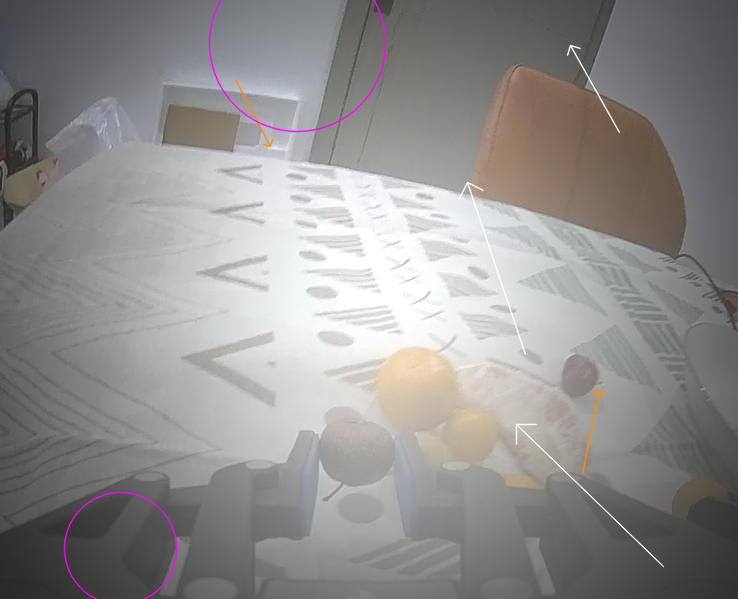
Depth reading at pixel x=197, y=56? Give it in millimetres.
1451 mm
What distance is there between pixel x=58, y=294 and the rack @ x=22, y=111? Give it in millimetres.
1617 mm
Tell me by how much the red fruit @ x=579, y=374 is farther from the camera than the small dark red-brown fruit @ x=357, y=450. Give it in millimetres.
148 mm
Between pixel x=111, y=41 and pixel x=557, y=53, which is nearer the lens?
pixel x=111, y=41
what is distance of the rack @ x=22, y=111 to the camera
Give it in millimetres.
1332 mm
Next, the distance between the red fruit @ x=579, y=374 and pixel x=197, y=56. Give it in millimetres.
1596 mm
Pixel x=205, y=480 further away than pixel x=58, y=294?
no
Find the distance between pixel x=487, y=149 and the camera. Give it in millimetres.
689 mm
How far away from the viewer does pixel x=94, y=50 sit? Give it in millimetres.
1363 mm
